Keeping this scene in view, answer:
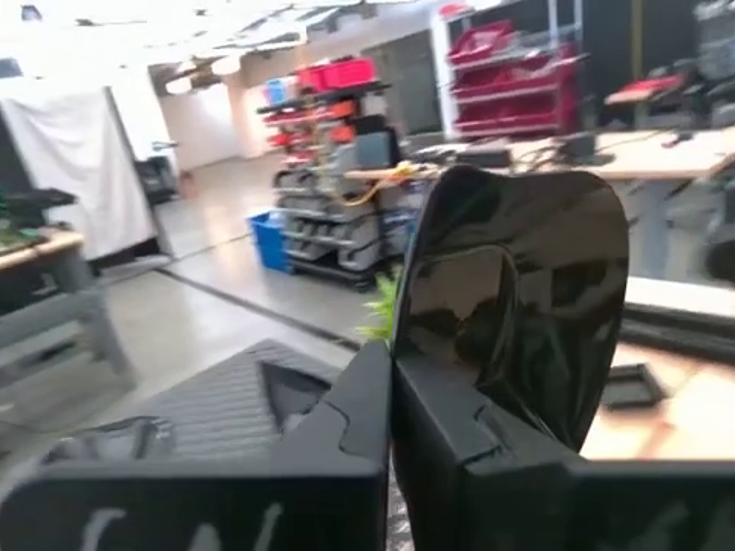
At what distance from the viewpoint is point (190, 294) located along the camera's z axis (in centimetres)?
376.9

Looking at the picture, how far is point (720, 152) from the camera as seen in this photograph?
1.724 m

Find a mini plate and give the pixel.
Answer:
[515,319]

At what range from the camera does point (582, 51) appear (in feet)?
13.931

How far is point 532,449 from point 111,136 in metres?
4.419

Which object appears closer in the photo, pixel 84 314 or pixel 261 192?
pixel 84 314

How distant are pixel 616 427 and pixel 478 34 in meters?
4.898

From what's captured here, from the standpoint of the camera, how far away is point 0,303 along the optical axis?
100.20 inches

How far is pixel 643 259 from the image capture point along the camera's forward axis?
2.110 metres

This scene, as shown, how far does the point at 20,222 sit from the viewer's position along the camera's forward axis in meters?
2.448

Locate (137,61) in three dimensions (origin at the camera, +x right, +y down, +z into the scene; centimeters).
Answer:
(-206.9, -191.5, 434.7)

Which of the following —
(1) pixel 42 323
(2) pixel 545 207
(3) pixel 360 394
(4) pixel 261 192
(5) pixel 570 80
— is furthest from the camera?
(4) pixel 261 192

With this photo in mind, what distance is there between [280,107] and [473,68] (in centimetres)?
230.2

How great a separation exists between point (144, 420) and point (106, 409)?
7.915ft

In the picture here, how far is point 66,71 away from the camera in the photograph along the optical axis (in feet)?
12.633

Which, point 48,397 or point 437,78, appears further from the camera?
point 437,78

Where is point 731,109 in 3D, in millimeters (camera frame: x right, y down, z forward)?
(1781, -814, 2488)

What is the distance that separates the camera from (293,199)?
3.663 meters
